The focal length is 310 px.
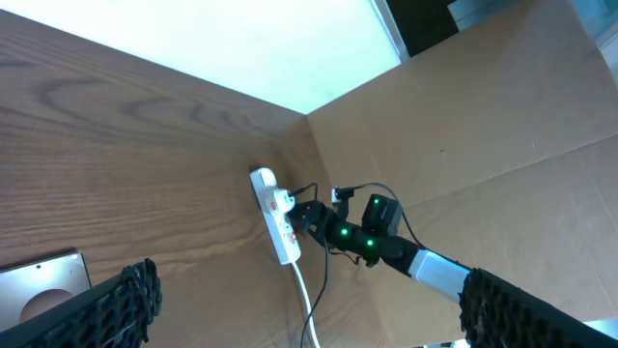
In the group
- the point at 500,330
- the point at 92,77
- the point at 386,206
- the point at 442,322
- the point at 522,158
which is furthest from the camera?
the point at 442,322

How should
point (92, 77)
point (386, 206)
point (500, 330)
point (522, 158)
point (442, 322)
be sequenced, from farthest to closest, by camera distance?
point (442, 322)
point (522, 158)
point (386, 206)
point (92, 77)
point (500, 330)

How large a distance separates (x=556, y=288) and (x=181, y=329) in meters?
0.867

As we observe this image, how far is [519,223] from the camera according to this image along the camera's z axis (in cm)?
80.7

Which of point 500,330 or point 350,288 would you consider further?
point 350,288

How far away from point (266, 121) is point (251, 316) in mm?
490

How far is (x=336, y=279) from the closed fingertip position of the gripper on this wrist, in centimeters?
78.4

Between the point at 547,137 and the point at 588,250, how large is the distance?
11.32 inches

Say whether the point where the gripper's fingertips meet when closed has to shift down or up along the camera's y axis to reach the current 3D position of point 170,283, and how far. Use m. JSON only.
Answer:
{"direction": "down", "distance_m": 0.111}

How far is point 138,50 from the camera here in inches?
19.75

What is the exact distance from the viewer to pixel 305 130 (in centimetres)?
104.8

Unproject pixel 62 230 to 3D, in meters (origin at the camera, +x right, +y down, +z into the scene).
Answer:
(-0.262, 0.059, 0.326)

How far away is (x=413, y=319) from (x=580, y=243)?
46.9cm

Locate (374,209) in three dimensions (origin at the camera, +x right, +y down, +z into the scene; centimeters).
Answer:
(12.4, 6.9, 62.1)

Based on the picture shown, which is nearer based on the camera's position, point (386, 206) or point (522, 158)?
point (386, 206)

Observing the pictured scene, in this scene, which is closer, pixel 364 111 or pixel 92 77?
pixel 92 77

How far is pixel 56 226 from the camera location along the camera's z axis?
1.057ft

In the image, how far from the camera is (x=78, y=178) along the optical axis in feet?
1.178

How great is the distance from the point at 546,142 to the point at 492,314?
2.920 feet

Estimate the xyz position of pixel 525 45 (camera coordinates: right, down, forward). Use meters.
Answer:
(0.547, -0.328, 0.793)

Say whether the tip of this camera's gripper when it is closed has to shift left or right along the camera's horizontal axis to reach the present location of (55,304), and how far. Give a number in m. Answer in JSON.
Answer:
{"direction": "left", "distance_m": 0.242}

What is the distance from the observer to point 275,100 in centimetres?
88.2

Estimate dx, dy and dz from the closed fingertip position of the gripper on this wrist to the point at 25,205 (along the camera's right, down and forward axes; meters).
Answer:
(-0.281, -0.003, 0.211)

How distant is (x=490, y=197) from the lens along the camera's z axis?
2.745 ft

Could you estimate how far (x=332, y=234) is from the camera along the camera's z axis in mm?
637

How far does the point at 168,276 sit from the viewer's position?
1.358ft

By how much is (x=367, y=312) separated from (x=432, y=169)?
462mm
